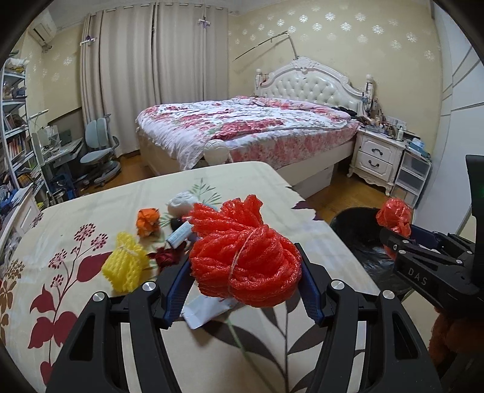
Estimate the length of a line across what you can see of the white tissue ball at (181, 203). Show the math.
Actual size ≈ 5.0 cm
Opposite edges: (170, 215), (192, 193)
Size in the image = sqrt((192 - 170)^2 + (215 - 193)^2) = 31 px
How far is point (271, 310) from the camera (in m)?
0.177
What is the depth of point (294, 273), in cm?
8.7
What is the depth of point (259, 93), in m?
2.688
